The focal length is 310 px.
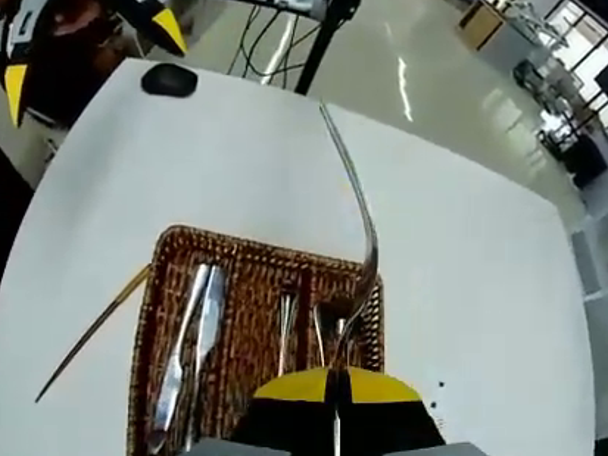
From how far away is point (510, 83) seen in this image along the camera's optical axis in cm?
372.0

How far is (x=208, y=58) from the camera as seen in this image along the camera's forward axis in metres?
1.748

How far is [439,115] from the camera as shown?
2327mm

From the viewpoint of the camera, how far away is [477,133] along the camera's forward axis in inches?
96.67

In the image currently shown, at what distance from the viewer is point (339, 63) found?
2183mm

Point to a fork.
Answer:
[371,246]

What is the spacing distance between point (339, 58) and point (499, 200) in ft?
6.865

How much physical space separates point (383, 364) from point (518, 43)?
5.181 m

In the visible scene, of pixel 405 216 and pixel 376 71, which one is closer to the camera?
pixel 405 216

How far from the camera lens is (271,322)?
340 millimetres

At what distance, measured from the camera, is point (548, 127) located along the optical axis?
3.439m

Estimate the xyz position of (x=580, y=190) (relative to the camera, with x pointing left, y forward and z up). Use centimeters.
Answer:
(-363.6, 288.0, 51.6)

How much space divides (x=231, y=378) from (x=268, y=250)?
0.147m

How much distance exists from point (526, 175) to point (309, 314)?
3.111m

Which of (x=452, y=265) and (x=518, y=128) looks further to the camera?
(x=518, y=128)

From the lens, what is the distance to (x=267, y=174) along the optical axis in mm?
442

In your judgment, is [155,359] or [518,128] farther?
[518,128]

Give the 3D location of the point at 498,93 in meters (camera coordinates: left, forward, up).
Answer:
(-2.510, 3.225, 1.802)
